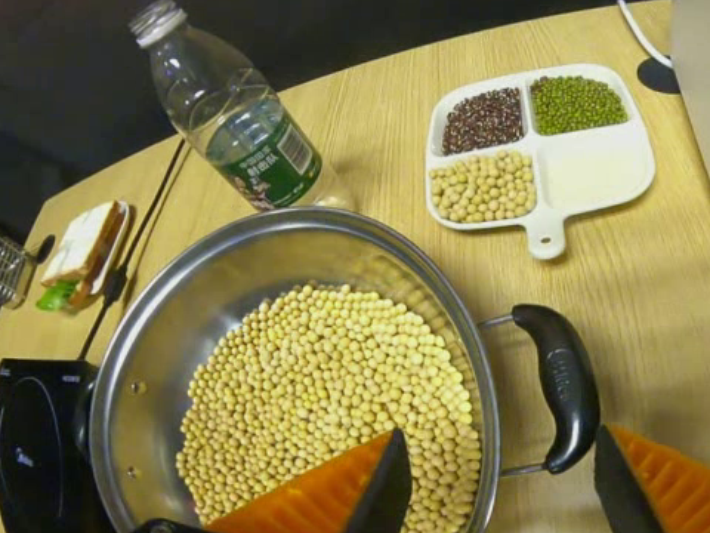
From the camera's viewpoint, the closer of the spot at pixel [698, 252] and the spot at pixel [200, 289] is the spot at pixel [698, 252].
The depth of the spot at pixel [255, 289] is 322 millimeters.
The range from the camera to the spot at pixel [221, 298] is 323 millimeters.
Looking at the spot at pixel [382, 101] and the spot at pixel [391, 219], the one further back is the spot at pixel [382, 101].
